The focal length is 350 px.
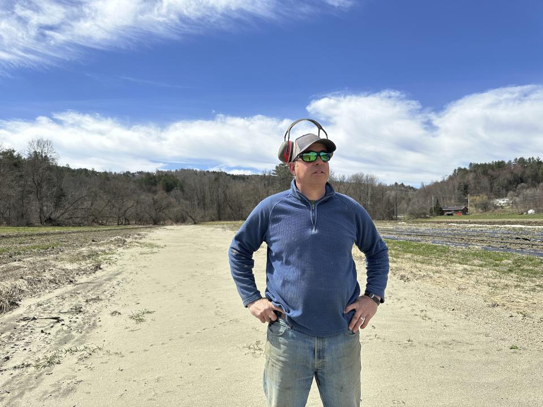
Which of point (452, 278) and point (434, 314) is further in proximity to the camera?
point (452, 278)

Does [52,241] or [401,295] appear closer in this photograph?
[401,295]

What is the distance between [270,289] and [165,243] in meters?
22.1

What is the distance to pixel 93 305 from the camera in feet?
23.6

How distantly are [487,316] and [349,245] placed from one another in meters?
5.92

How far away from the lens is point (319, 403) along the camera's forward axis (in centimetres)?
367

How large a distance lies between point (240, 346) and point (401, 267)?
8.78 m

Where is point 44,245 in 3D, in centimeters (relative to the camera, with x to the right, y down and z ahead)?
(-1135, 208, 1744)

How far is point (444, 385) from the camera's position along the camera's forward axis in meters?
3.99

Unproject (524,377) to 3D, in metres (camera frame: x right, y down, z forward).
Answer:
(2.99, 2.06, 4.11)

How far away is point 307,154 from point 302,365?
128 cm

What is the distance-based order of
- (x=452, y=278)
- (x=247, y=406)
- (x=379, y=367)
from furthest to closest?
(x=452, y=278) → (x=379, y=367) → (x=247, y=406)

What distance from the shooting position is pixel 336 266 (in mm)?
2111

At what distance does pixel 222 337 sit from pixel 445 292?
5813 mm

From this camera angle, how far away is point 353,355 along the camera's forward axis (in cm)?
215

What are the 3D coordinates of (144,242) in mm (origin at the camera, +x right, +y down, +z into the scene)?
(-8572, 2616, 23484)

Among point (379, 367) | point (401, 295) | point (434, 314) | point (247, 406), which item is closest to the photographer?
point (247, 406)

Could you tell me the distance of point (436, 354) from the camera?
190 inches

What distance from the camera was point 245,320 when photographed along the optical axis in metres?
6.36

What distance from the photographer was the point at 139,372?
430cm

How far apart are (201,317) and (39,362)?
106 inches

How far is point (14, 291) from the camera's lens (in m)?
7.64

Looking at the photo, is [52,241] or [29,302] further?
[52,241]
